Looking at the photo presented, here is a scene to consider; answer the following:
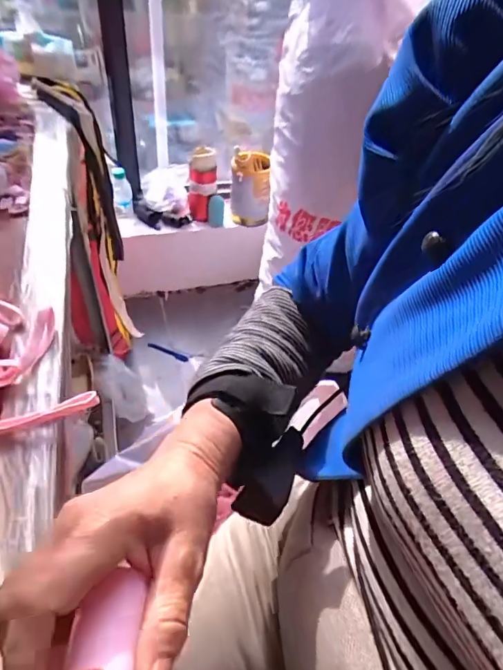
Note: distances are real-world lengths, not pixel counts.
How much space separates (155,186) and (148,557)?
125.9 centimetres

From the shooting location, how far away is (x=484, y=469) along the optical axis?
165 mm

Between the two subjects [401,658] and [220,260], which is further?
[220,260]

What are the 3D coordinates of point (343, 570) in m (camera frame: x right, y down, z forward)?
(0.055, 0.142, 0.280)

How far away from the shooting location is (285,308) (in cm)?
34.3

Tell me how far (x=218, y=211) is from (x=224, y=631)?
1.282 m

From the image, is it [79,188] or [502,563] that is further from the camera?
[79,188]

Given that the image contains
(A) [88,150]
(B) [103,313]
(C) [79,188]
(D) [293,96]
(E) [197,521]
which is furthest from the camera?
(B) [103,313]

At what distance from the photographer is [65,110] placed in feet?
2.306

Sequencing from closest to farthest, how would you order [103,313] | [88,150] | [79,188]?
[88,150]
[79,188]
[103,313]

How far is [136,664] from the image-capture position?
0.596ft

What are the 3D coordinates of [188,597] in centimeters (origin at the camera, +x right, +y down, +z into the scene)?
(-2.8, 11.6, 20.4)

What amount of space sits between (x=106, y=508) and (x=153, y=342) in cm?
111.7

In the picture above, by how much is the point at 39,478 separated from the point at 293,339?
0.198 meters

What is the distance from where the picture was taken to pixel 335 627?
26.3 centimetres

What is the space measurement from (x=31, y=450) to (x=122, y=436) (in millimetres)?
810

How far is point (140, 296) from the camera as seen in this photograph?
57.52 inches

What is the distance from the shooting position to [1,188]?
58.5cm

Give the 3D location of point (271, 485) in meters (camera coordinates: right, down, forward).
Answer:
(0.013, 0.094, 0.292)

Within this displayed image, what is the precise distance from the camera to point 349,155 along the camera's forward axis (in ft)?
3.120

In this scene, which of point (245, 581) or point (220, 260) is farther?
point (220, 260)

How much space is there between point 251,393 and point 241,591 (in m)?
0.182

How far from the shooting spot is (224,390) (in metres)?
0.285
